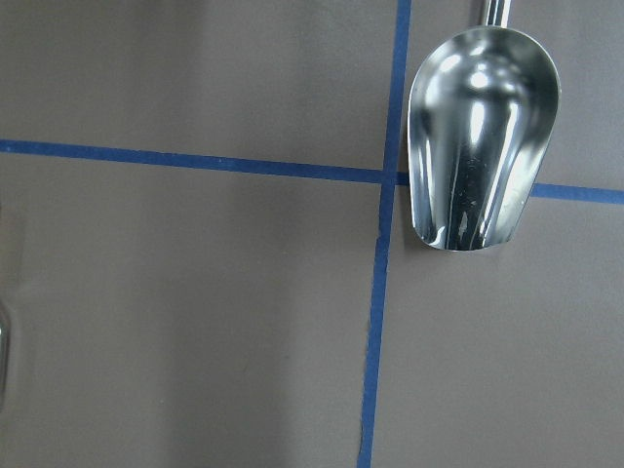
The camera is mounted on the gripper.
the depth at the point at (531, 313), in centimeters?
approx. 33.0 centimeters
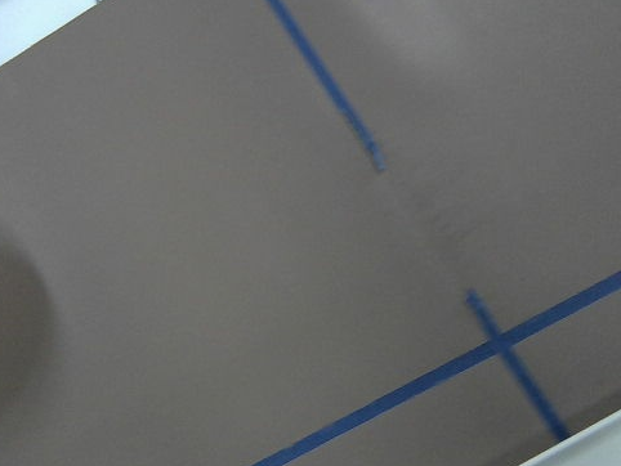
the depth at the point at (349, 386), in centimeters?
approx. 42.4 centimeters
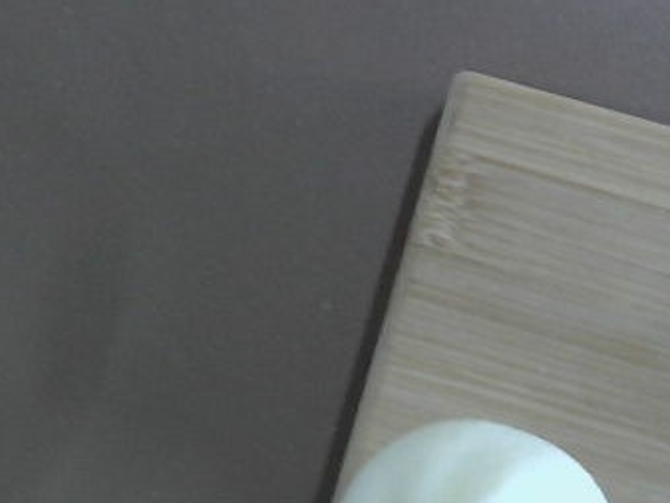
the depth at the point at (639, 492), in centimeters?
approx. 19.4 centimeters
